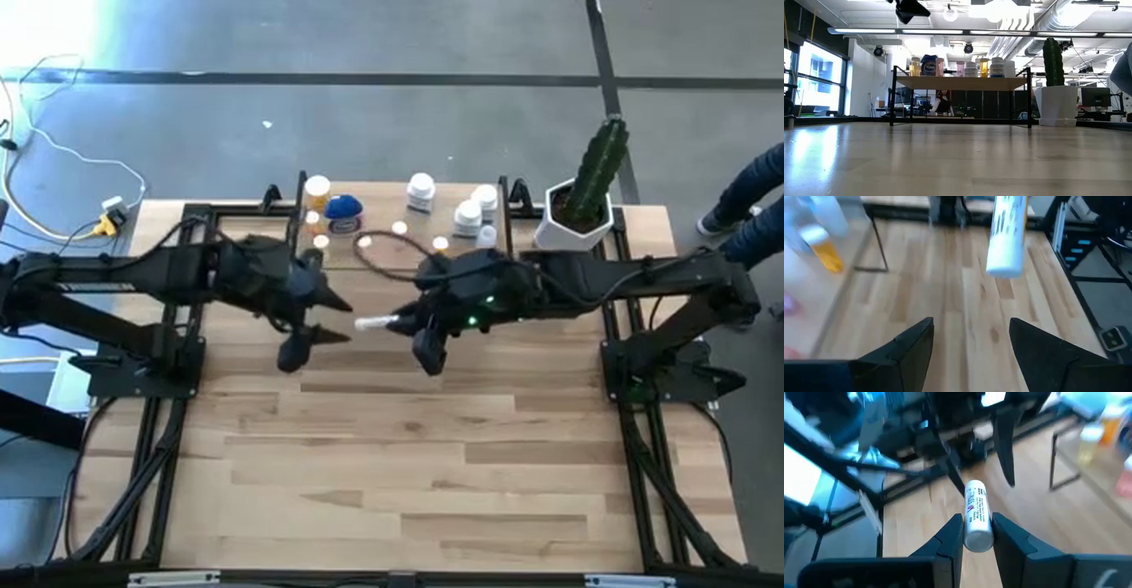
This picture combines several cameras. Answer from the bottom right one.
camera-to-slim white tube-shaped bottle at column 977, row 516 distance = 9.8 centimetres
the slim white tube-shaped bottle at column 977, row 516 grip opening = 1.6 centimetres
